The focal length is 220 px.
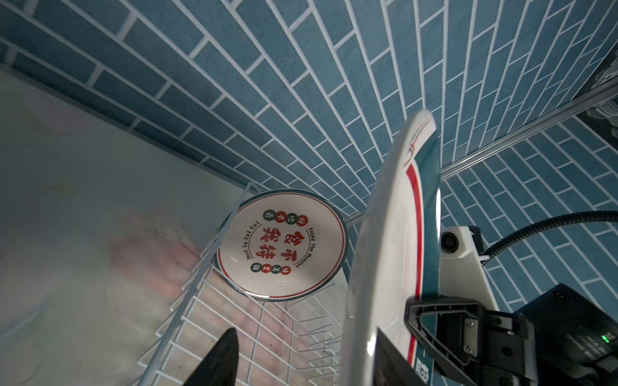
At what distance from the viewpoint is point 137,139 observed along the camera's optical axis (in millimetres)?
323

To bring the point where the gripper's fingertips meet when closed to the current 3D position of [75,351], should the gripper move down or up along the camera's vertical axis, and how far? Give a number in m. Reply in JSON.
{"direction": "down", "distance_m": 0.061}

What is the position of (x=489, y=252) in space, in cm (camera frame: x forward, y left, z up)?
(20.4, -17.8, -3.7)

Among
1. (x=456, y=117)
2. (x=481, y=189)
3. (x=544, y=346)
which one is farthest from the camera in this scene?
(x=481, y=189)

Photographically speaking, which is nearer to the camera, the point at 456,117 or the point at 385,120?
the point at 385,120

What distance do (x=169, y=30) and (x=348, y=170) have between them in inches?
18.76

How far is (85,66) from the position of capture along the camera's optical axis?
0.268 metres

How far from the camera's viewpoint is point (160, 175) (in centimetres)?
33.1

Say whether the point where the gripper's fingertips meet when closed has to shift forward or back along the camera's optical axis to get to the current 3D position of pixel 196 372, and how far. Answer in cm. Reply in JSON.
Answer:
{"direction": "back", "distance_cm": 2.7}

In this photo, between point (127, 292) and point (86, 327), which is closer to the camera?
point (86, 327)

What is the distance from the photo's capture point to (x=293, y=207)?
296mm

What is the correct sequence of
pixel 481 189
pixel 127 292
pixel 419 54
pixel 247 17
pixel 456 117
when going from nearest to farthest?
pixel 127 292 < pixel 247 17 < pixel 419 54 < pixel 456 117 < pixel 481 189

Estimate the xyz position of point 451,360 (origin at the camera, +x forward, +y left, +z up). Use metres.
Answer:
(0.162, -0.114, -0.105)

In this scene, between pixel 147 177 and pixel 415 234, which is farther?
pixel 147 177

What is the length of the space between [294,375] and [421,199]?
1.235 ft

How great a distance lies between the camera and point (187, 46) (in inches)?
10.94

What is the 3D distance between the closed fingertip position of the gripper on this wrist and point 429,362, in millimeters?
136

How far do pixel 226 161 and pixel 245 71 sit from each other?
188mm

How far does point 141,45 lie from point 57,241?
227 mm

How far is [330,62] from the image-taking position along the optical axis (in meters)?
0.344

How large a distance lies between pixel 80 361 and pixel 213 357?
0.687 ft

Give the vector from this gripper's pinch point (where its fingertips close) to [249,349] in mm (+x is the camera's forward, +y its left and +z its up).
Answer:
(236, 77, -146)

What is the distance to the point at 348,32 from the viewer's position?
0.315 metres

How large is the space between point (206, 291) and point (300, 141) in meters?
0.324

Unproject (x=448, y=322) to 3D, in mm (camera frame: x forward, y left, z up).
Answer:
(174, -119, -84)

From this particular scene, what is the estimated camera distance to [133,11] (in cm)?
23.9

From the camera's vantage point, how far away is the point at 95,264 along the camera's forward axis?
0.729 feet
